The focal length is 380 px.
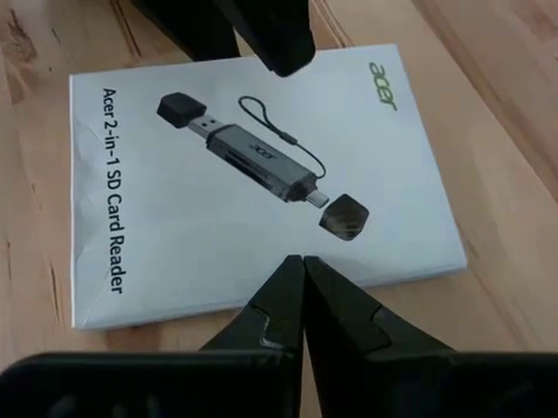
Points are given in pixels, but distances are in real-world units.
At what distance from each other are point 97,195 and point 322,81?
7.6 centimetres

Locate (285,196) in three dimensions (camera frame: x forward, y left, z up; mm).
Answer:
(107, -2, 3)

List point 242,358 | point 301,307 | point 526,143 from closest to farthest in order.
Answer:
point 242,358, point 301,307, point 526,143

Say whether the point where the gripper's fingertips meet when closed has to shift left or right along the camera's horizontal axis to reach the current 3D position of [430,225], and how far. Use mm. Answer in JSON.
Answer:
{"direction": "right", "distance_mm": 33}

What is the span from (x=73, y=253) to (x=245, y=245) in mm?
45

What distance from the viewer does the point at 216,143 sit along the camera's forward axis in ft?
0.367

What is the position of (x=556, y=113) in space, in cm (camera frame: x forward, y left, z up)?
(12.3, -9.0, 3.1)

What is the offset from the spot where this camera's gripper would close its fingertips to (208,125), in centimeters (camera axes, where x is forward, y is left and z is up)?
(0.4, 3.0, 4.5)

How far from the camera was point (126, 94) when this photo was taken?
11.3 cm

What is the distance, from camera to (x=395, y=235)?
10.2 cm

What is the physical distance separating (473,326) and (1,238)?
0.129 meters

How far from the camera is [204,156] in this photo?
110 millimetres

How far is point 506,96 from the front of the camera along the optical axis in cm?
12.4

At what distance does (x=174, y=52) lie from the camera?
0.411 feet

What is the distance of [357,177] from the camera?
110 mm

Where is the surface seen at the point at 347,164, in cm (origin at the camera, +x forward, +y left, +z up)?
(11.1, -2.0, 1.3)

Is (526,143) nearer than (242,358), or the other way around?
(242,358)

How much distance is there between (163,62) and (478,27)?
110 mm

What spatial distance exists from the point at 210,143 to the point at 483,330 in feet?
0.297

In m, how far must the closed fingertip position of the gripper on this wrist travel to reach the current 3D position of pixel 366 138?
0.045

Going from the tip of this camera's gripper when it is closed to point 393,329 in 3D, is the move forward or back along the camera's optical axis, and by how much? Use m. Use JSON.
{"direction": "back", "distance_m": 0.045}

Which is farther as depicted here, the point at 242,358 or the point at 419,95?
the point at 419,95

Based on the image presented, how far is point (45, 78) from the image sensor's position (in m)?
0.117

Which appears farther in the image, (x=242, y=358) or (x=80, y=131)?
(x=80, y=131)

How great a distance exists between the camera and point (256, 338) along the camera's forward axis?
0.061 meters

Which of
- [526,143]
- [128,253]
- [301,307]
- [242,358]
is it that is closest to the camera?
[242,358]
